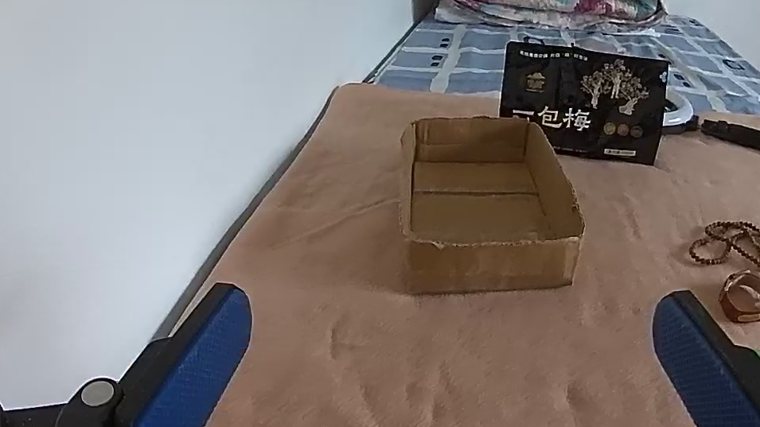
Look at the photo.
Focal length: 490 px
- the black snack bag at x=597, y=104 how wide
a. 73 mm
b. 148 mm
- b. 148 mm
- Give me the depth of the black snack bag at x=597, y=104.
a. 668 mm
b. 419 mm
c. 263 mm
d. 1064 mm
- a. 668 mm
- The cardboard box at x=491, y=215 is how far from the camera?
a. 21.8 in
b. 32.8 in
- a. 21.8 in
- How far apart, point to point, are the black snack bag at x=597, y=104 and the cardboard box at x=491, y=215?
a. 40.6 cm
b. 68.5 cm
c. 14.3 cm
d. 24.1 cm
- d. 24.1 cm
